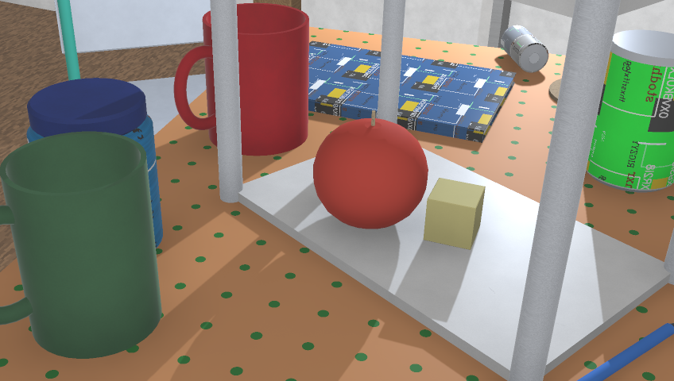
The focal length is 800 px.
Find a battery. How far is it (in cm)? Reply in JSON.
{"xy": [524, 48], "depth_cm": 83.3}
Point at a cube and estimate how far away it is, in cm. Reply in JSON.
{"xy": [454, 213], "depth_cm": 52.1}
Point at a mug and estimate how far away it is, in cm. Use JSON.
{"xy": [260, 78], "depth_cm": 62.6}
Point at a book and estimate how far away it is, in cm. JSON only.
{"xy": [422, 90], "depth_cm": 76.4}
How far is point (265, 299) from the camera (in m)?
0.489
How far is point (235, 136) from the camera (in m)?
0.566
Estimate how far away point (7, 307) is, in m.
0.429
